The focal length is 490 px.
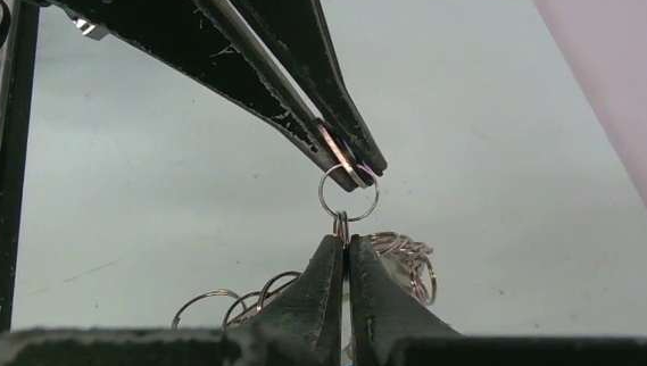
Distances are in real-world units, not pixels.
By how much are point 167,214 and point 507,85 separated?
0.48 metres

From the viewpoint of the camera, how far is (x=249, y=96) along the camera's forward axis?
0.407 feet

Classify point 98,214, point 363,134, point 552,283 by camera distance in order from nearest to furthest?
point 363,134
point 98,214
point 552,283

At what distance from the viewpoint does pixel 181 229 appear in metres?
0.43

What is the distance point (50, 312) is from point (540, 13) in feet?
2.64

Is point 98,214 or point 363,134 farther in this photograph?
point 98,214

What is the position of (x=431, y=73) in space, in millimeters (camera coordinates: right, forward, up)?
(142, 634, 143)

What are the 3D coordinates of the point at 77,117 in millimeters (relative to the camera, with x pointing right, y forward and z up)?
(-226, 463, 60)

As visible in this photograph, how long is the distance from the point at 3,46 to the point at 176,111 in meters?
0.17

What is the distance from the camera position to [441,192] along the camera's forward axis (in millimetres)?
537

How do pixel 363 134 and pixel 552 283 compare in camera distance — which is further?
pixel 552 283

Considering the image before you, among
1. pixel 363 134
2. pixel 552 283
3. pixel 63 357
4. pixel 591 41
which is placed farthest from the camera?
pixel 591 41

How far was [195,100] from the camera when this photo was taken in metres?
0.51

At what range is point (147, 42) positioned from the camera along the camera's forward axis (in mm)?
105

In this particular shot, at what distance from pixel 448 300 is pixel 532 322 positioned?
0.311ft

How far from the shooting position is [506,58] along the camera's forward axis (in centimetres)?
69.9

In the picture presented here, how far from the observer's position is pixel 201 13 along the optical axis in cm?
10.6

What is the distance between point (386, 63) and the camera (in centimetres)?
62.0

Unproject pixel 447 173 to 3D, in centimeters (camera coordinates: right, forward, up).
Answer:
(14.2, 55.4, 1.1)

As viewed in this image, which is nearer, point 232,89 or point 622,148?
point 232,89

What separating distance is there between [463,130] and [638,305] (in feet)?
0.93

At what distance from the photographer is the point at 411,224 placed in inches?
19.83

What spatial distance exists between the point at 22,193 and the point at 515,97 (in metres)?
0.58
